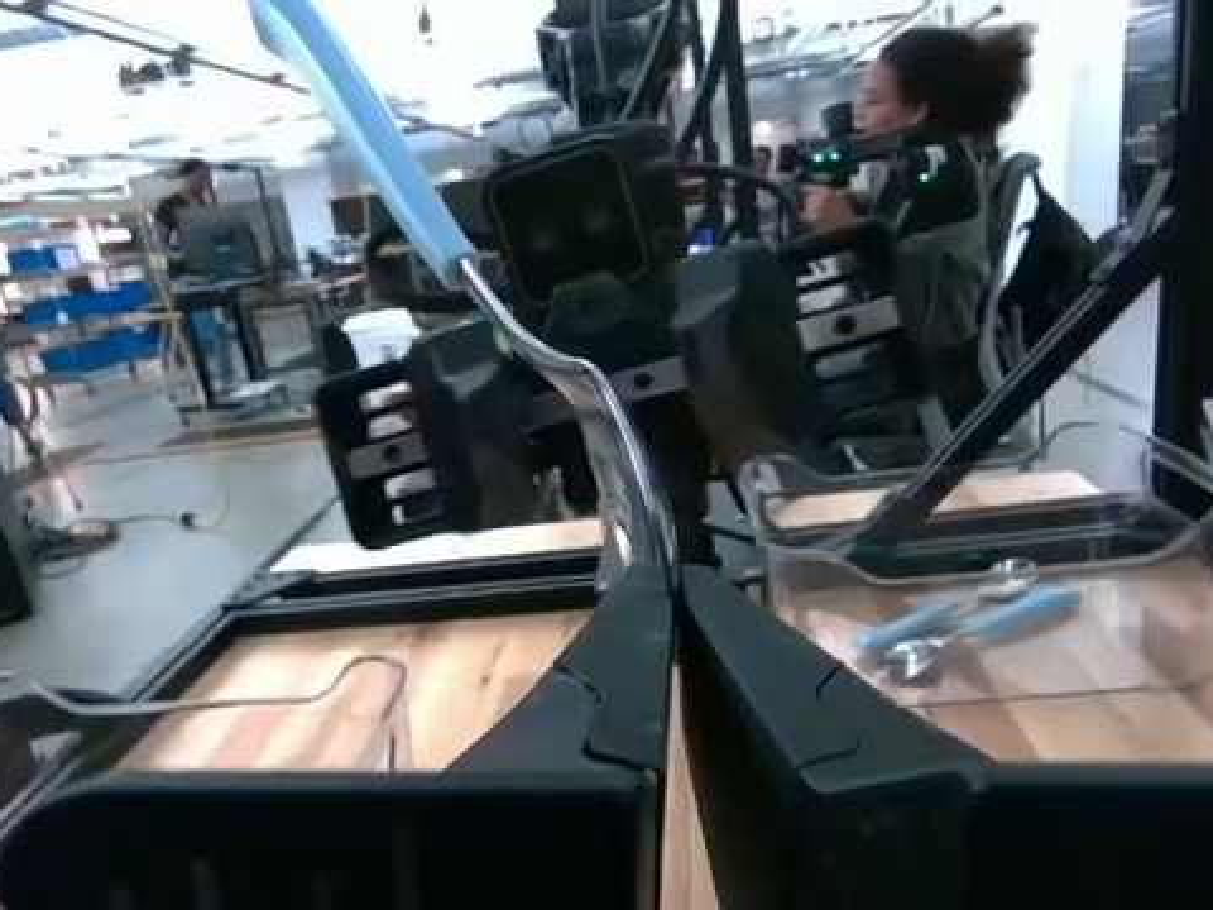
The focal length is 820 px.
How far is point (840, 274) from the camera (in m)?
0.248
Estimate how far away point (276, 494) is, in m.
3.964
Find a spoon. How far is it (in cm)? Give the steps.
Location: (911, 666)
Edges: (885, 674), (1079, 601)
Apparent size = √((1079 − 885)² + (674 − 601)²) = 207 px
Real size ≈ 11.1 cm
Distance from the camera = focal length × real size / apparent size = 820 × 11.1 / 207 = 44.0 cm
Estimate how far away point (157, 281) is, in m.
5.010
